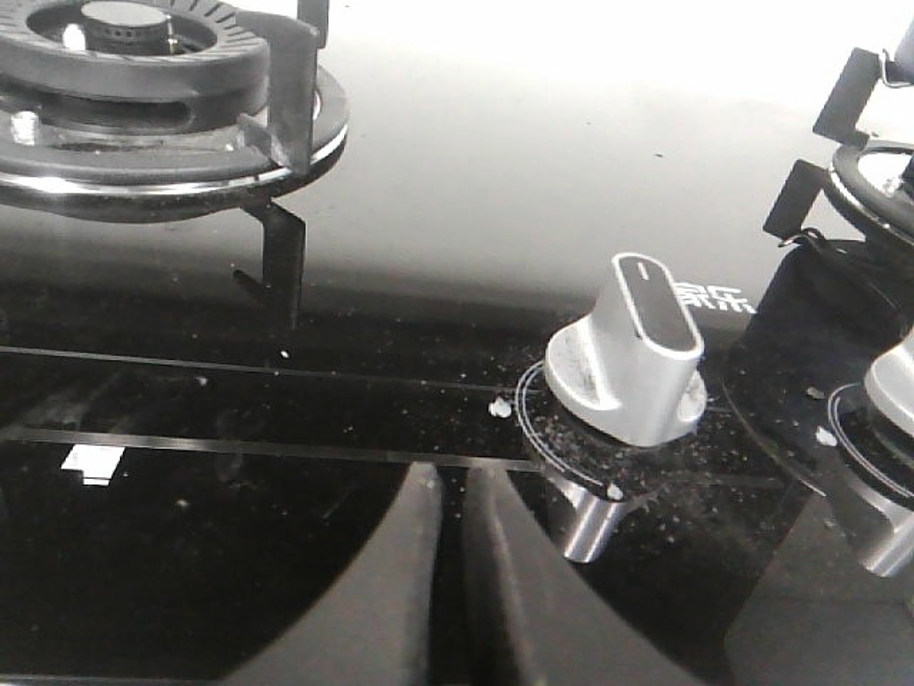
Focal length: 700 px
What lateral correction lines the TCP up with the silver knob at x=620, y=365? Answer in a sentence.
That's 0.041 m right.
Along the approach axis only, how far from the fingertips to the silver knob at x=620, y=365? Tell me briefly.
About 0.058 m along the axis.
